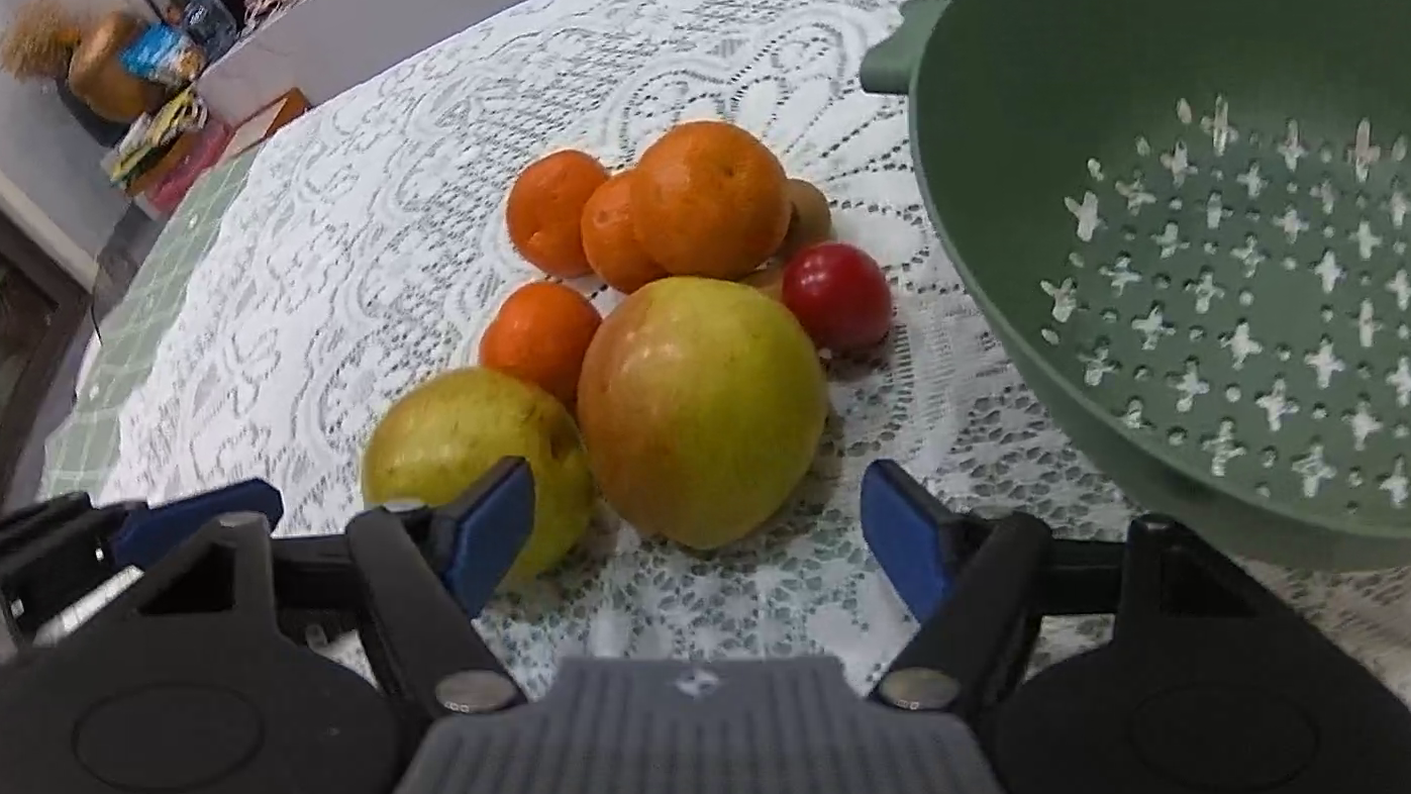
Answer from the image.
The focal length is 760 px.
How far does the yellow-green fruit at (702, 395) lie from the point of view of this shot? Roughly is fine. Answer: ~17 centimetres
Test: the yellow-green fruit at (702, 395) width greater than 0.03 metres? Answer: yes
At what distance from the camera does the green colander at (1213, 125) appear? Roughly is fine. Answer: ~20 centimetres
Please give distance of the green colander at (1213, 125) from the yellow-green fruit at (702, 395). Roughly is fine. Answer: ~19 centimetres
